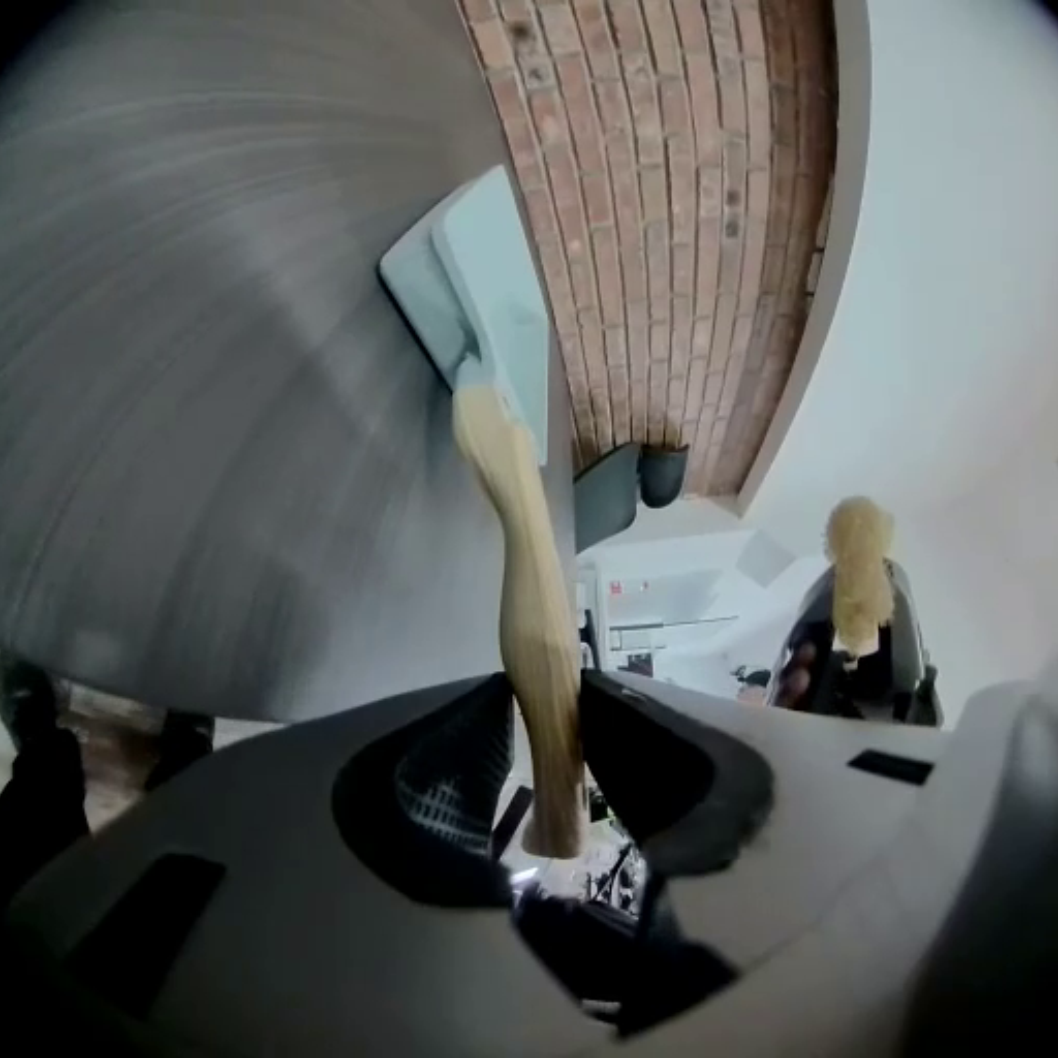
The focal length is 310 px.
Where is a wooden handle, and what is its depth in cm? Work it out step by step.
Location: (536, 629)
Opposite edges: (501, 623), (570, 611)
Size in pixels = √((570 − 501)² + (623 − 611)²) = 70 px
Actual size ≈ 2.2 cm
Depth = focal length × actual size / size in pixels = 310 × 2.2 / 70 = 9.7 cm
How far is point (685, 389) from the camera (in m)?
0.86
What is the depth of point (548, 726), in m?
0.08
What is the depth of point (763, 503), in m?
1.11
